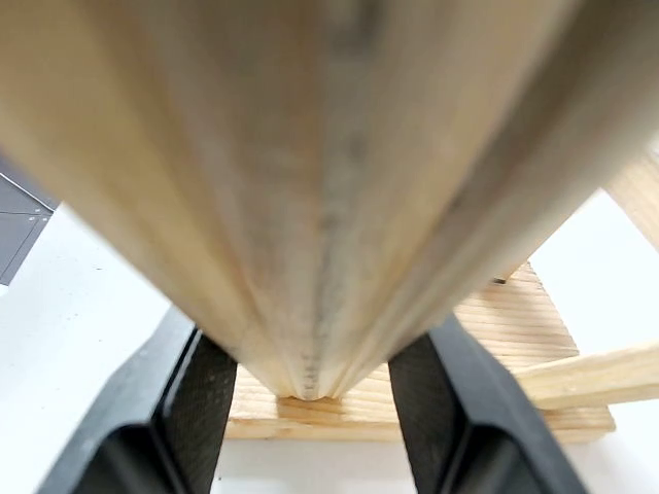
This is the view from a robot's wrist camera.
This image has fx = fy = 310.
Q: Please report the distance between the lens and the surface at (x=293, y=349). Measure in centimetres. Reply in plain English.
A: The surface at (x=293, y=349) lies at roughly 6.9 cm from the camera.
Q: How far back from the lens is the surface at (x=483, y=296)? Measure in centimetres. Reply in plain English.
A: In camera coordinates, the surface at (x=483, y=296) has a depth of 20.6 cm.
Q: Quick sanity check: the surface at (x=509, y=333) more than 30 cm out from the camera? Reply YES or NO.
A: NO
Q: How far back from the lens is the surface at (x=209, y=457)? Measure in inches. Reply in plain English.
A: The distance between the lens and the surface at (x=209, y=457) is 2.8 in.
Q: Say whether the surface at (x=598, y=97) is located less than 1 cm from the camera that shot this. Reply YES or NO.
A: NO
